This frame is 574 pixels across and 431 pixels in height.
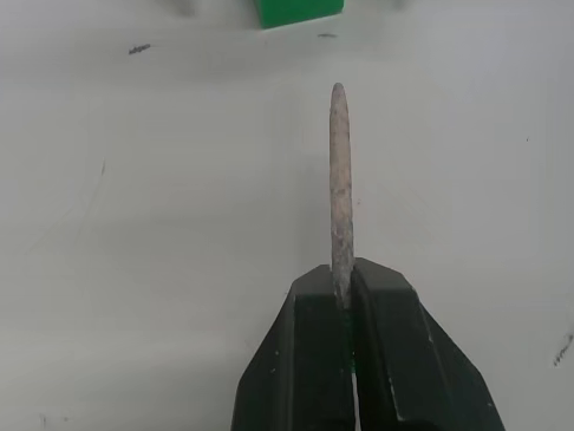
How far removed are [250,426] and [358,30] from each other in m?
0.131

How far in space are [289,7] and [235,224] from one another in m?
0.076

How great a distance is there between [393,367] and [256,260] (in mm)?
58

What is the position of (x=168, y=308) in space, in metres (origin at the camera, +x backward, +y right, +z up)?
(-0.110, -0.028, -0.022)

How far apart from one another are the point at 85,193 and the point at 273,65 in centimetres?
6.8

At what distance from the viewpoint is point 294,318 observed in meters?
0.071

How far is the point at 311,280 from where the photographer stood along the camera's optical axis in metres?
0.083

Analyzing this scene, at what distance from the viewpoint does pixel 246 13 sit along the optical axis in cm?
15.8

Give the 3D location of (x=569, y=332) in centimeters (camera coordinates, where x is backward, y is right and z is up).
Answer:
(-10.7, 6.8, -2.8)

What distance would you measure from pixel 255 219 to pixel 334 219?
0.029 m

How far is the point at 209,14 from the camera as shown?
15.9cm

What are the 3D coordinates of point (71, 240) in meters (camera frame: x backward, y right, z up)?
(-0.124, -0.057, -0.007)

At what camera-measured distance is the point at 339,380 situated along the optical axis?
61mm

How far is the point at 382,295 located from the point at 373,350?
1.1 cm

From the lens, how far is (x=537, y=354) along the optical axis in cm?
10.5

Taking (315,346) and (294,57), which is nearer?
(315,346)

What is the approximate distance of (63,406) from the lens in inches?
3.94

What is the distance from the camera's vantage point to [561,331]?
0.107 metres

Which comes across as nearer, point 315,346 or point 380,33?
point 315,346

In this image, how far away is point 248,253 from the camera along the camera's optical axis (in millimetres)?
116

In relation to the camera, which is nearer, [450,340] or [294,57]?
[450,340]
